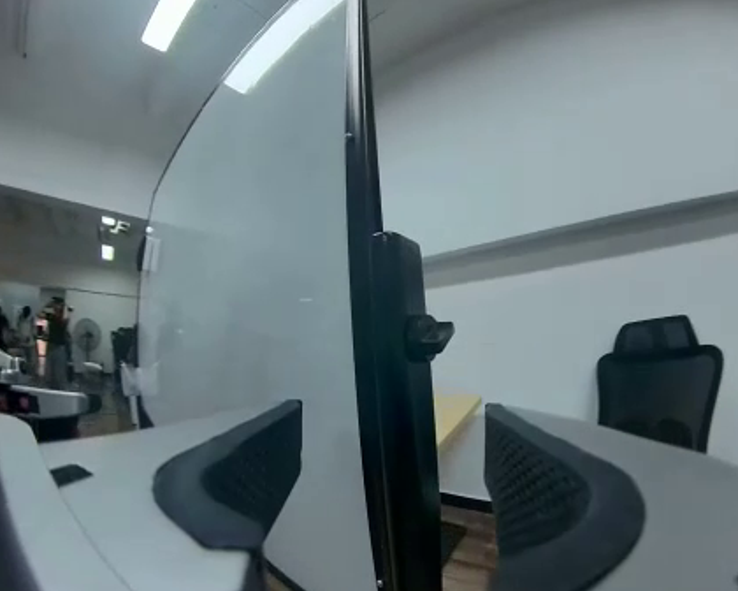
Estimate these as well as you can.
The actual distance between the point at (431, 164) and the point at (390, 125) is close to 0.52 m.
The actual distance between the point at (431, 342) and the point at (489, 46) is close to 2.10 m.
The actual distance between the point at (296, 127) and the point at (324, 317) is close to 0.20 m.
